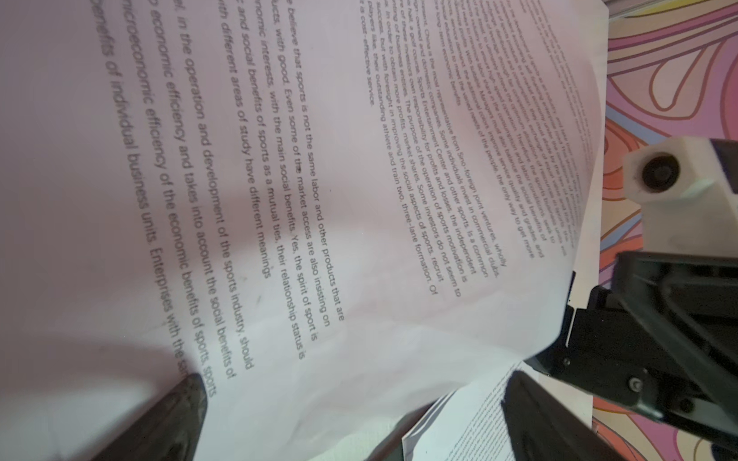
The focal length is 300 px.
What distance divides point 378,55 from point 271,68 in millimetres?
55

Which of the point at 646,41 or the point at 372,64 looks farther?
the point at 646,41

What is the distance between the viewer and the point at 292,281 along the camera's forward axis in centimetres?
11.9

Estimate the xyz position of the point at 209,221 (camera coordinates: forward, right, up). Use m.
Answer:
(0.096, -0.052, 0.003)

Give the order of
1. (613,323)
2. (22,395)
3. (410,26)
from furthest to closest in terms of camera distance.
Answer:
(613,323) > (410,26) > (22,395)

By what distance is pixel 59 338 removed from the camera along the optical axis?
0.073m

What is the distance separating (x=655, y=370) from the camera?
165 mm

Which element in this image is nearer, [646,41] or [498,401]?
[498,401]

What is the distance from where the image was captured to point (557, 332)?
0.672 feet

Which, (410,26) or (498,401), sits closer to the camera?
(410,26)

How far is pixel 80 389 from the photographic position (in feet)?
0.253

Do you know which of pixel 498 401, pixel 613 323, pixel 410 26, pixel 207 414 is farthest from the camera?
pixel 498 401

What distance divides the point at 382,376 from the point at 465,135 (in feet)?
0.435

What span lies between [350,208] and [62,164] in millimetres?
93

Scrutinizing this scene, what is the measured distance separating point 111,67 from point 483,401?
288 millimetres

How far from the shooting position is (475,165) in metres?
0.180

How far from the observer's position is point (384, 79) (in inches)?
5.55

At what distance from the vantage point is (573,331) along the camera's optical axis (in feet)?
0.657

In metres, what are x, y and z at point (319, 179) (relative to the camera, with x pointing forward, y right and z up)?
(0.122, -0.021, 0.020)

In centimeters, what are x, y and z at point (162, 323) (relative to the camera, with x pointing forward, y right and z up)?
(8.9, -6.3, -2.7)

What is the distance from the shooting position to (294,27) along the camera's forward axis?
110 mm

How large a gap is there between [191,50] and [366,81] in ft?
0.235
